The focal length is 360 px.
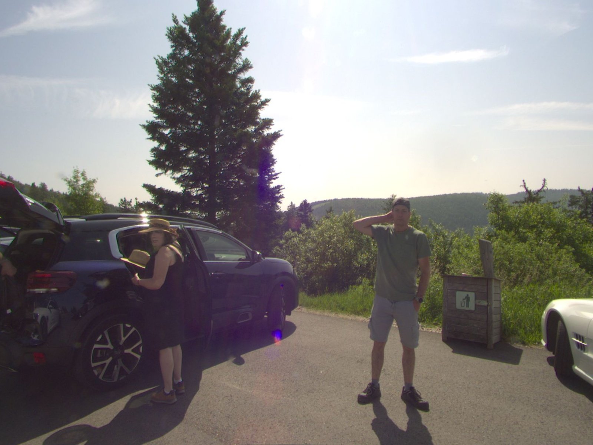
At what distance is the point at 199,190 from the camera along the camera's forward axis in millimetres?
15906

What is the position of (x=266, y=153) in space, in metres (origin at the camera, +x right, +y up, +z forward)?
(-1.22, 2.67, 14.71)

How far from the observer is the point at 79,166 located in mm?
17789

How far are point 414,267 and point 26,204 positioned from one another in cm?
338

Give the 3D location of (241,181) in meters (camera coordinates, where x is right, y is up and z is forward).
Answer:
(-2.18, 1.58, 14.44)

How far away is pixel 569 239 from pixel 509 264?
4751 millimetres

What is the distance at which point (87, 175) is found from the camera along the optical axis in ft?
57.6

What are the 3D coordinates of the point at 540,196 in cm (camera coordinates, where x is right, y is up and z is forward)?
(3659, 371, 5592)

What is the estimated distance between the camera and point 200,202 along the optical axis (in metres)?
14.1

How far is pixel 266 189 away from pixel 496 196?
9.39m

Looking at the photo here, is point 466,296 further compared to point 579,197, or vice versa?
point 579,197

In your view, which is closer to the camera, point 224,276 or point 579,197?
point 224,276

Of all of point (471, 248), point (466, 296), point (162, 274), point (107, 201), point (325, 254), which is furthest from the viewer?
point (325, 254)

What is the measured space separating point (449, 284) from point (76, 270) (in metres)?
4.73

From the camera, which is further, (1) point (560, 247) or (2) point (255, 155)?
(2) point (255, 155)

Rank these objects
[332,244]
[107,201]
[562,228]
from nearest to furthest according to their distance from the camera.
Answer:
[562,228] < [107,201] < [332,244]

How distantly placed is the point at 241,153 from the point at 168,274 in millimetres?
11613

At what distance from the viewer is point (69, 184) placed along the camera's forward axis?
17169mm

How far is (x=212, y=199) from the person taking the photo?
14725 millimetres

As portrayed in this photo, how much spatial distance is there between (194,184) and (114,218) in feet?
40.6

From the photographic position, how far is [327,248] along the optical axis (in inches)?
821

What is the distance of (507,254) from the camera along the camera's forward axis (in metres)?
12.2

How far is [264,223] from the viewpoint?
14588mm
